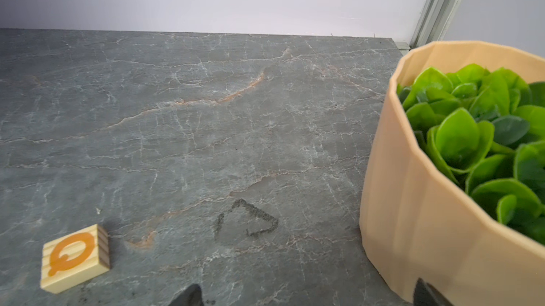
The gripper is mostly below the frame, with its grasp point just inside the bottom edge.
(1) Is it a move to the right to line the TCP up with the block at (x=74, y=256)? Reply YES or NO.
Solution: NO
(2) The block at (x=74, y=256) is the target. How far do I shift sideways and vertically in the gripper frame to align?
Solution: left 6.0 inches; down 1.4 inches
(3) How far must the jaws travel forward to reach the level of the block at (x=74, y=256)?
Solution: 2.1 inches
